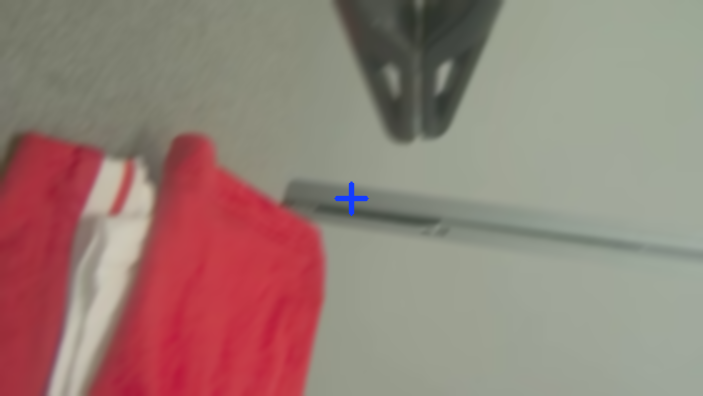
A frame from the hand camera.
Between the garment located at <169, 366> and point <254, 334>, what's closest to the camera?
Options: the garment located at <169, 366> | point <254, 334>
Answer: the garment located at <169, 366>
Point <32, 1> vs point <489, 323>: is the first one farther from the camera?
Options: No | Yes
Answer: No
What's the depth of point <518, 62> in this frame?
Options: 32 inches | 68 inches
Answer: 32 inches
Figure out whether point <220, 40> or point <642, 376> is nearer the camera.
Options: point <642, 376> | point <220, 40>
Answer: point <220, 40>
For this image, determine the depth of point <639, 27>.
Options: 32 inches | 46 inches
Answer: 32 inches
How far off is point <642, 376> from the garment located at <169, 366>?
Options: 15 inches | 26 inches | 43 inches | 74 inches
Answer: 26 inches
